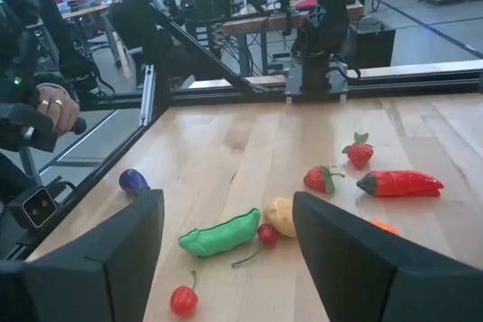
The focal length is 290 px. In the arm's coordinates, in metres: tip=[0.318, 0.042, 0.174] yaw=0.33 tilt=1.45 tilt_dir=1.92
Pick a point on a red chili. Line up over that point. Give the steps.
Red chili: pixel (388, 182)
Where the gripper would land: below the picture
Gap right in the picture ≈ 0.188 m
Gap up in the picture ≈ 0.204 m
Picture right, in the arm's axes = (cos(yaw), sin(yaw)) = (cos(0.33), sin(0.33)) = (0.946, 0.324)
Picture up, in the arm's axes = (-sin(yaw), cos(yaw)) = (-0.324, 0.946)
Move = gap right · picture right + gap up · picture up = 0.188 · (0.946, 0.324) + 0.204 · (-0.324, 0.946) = (0.112, 0.254) m
Goal = tip + move = (0.318, 0.042) + (0.112, 0.254) = (0.430, 0.296) m
Distance to move = √(0.112² + 0.254²) = 0.278 m
Lined up before the move (within 0.02 m)? 0.278 ≥ 0.02, so no
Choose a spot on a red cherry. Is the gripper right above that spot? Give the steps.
Red cherry: pixel (185, 298)
Where the gripper would land: below the picture
Gap right in the picture ≈ -0.052 m
Gap up in the picture ≈ 0.090 m
Picture right, in the arm's axes = (cos(yaw), sin(yaw)) = (cos(0.33), sin(0.33)) = (0.946, 0.324)
Picture up, in the arm's axes = (-sin(yaw), cos(yaw)) = (-0.324, 0.946)
Move = gap right · picture right + gap up · picture up = -0.052 · (0.946, 0.324) + 0.090 · (-0.324, 0.946) = (-0.078, 0.068) m
Goal = tip + move = (0.318, 0.042) + (-0.078, 0.068) = (0.240, 0.110) m
Distance to move = √((-0.078)² + 0.068²) = 0.103 m
Lined up (within 0.02 m)? 0.103 ≥ 0.02, so no
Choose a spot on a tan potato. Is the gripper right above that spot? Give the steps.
Tan potato: pixel (277, 212)
Where the gripper would land: below the picture
Gap right in the picture ≈ 0.051 m
Gap up in the picture ≈ 0.171 m
Picture right, in the arm's axes = (cos(yaw), sin(yaw)) = (cos(0.33), sin(0.33)) = (0.946, 0.324)
Picture up, in the arm's axes = (-sin(yaw), cos(yaw)) = (-0.324, 0.946)
Move = gap right · picture right + gap up · picture up = 0.051 · (0.946, 0.324) + 0.171 · (-0.324, 0.946) = (-0.007, 0.178) m
Goal = tip + move = (0.318, 0.042) + (-0.007, 0.178) = (0.311, 0.220) m
Distance to move = √((-0.007)² + 0.178²) = 0.178 m
Lined up (within 0.02 m)? 0.178 ≥ 0.02, so no
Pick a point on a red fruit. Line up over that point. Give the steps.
Red fruit: pixel (317, 180)
Where the gripper would land: below the picture
Gap right in the picture ≈ 0.116 m
Gap up in the picture ≈ 0.234 m
Picture right, in the arm's axes = (cos(yaw), sin(yaw)) = (cos(0.33), sin(0.33)) = (0.946, 0.324)
Picture up, in the arm's axes = (-sin(yaw), cos(yaw)) = (-0.324, 0.946)
Move = gap right · picture right + gap up · picture up = 0.116 · (0.946, 0.324) + 0.234 · (-0.324, 0.946) = (0.034, 0.259) m
Goal = tip + move = (0.318, 0.042) + (0.034, 0.259) = (0.352, 0.301) m
Distance to move = √(0.034² + 0.259²) = 0.261 m
Lined up before the move (within 0.02 m)? 0.261 ≥ 0.02, so no
